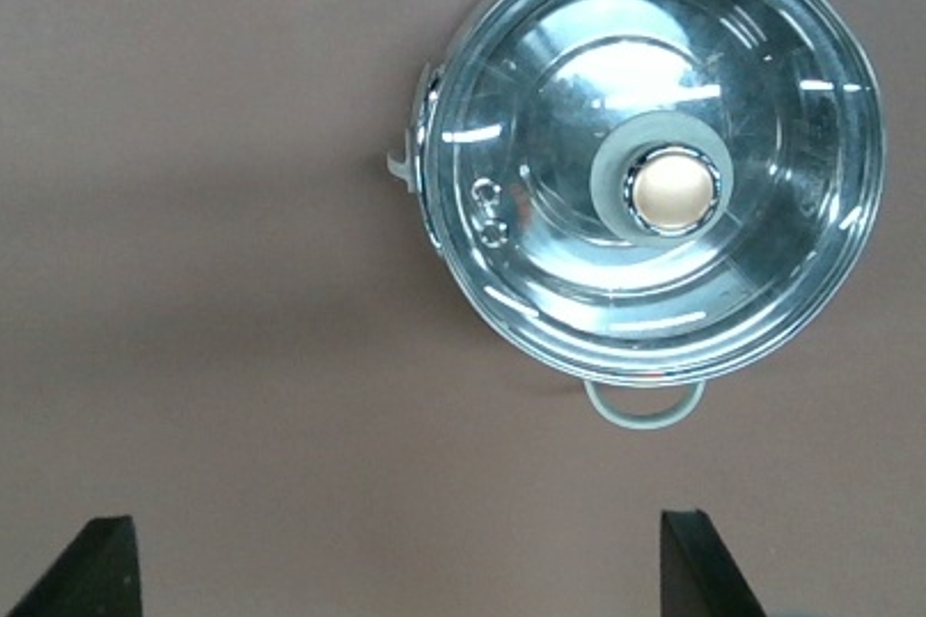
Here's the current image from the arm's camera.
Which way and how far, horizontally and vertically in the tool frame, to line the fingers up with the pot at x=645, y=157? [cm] 10.1 cm right, 5.2 cm up.
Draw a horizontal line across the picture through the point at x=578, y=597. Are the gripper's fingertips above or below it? Above.
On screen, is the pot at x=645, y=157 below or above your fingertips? Above.
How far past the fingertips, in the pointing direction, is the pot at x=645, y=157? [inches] Approximately 10.3 in.
